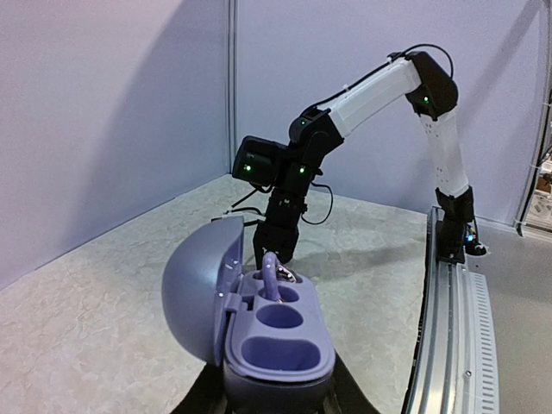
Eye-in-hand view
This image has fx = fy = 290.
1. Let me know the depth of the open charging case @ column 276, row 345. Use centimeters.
6.5
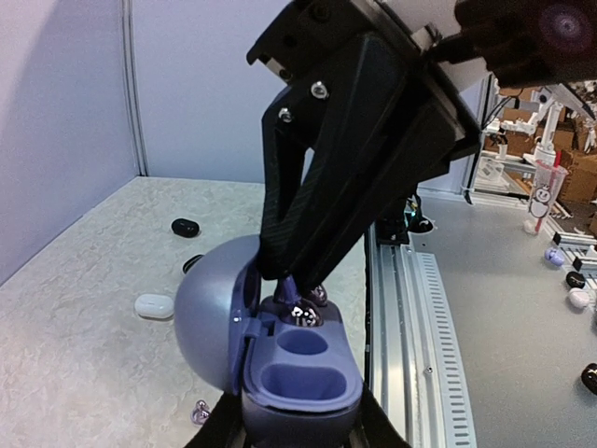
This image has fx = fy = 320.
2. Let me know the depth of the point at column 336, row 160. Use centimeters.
8.7
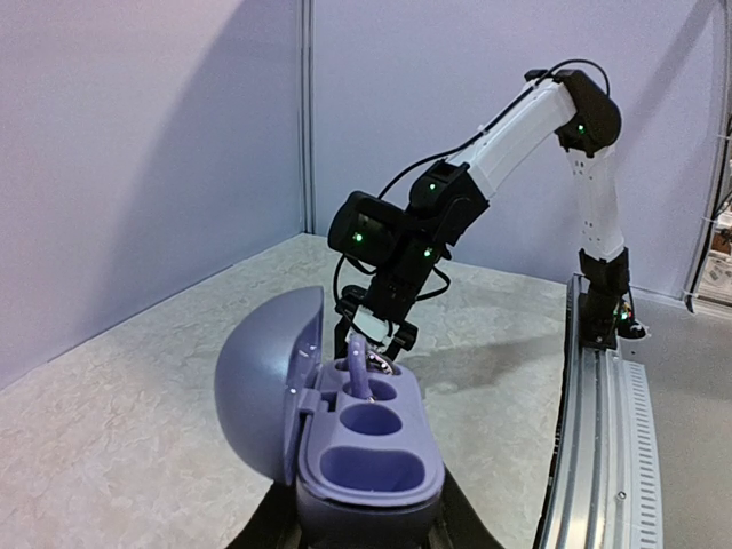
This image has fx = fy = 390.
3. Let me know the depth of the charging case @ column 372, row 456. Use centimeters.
6.6
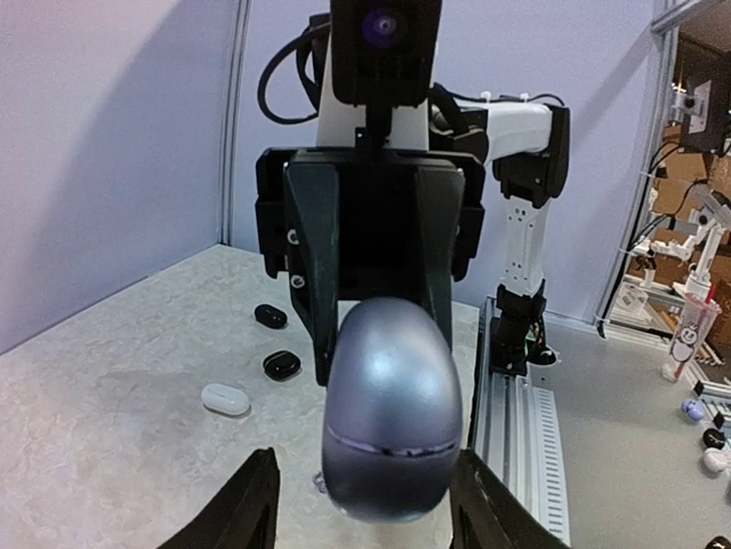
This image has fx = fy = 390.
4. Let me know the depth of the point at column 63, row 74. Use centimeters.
46.1
